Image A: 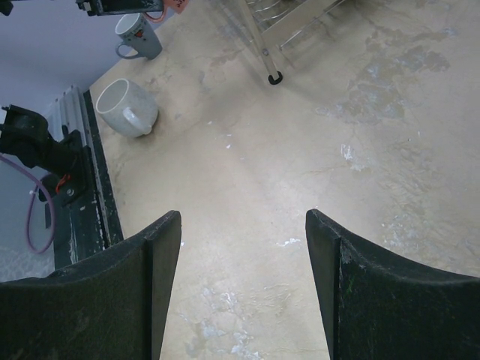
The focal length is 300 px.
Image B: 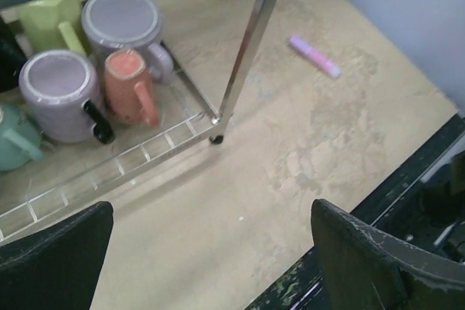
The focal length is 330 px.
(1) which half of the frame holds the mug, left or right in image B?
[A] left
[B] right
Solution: A
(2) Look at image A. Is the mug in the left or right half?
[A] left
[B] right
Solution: A
